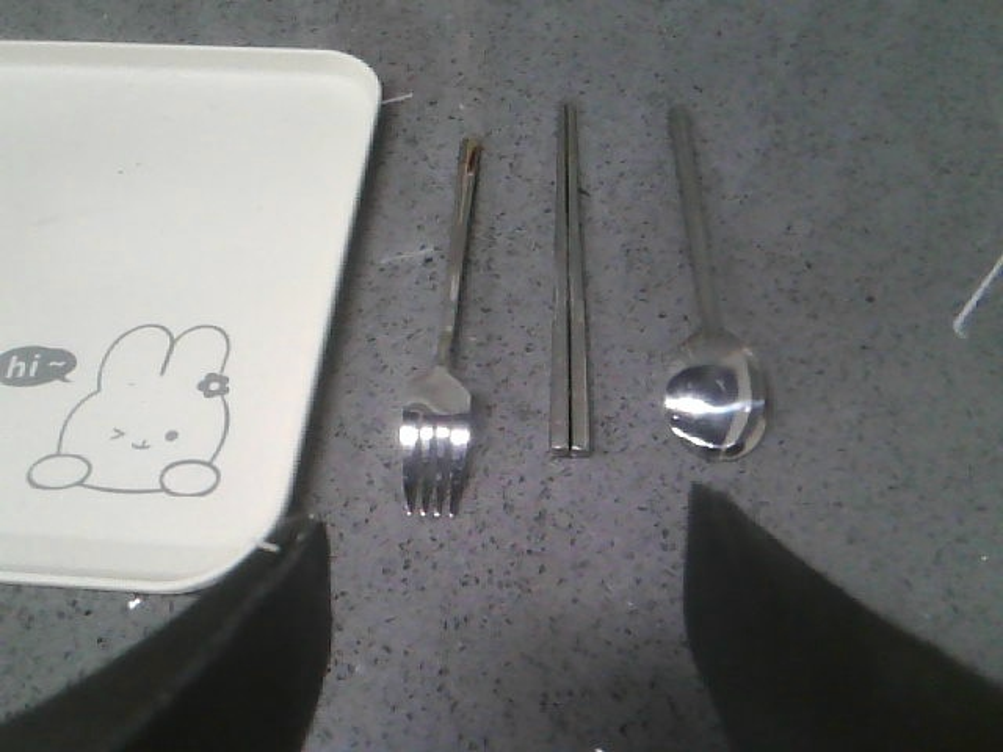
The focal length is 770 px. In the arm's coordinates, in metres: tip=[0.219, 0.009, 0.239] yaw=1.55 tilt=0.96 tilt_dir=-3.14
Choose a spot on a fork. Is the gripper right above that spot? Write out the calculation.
Fork: pixel (436, 403)
Where the gripper would land: (538, 726)
Error right in the picture: about -0.033 m
Error up in the picture: about 0.107 m
Picture right, in the arm's axes = (cos(yaw), sin(yaw)) = (cos(1.55), sin(1.55)) = (0.021, 1.000)
Picture up, in the arm's axes = (-sin(yaw), cos(yaw)) = (-1.000, 0.021)
Move = error right * picture right + error up * picture up = -0.033 * (0.021, 1.000) + 0.107 * (-1.000, 0.021) = (-0.108, -0.031) m
Target = tip + move = (0.219, 0.009) + (-0.108, -0.031) = (0.111, -0.022) m
Length of the move = sqrt((-0.108)^2 + (-0.031)^2) = 0.112 m
Lined up (within 0.02 m)? 0.112 >= 0.02, so no
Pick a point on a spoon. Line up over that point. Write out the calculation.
Spoon: pixel (715, 392)
Where the gripper would land: (538, 726)
Error right in the picture: about 0.070 m
Error up in the picture: about 0.109 m
Picture right, in the arm's axes = (cos(yaw), sin(yaw)) = (cos(1.55), sin(1.55)) = (0.021, 1.000)
Picture up, in the arm's axes = (-sin(yaw), cos(yaw)) = (-1.000, 0.021)
Move = error right * picture right + error up * picture up = 0.070 * (0.021, 1.000) + 0.109 * (-1.000, 0.021) = (-0.108, 0.072) m
Target = tip + move = (0.219, 0.009) + (-0.108, 0.072) = (0.111, 0.081) m
Length of the move = sqrt((-0.108)^2 + 0.072^2) = 0.130 m
Lined up to begin with (within 0.02 m)? 0.130 >= 0.02, so no
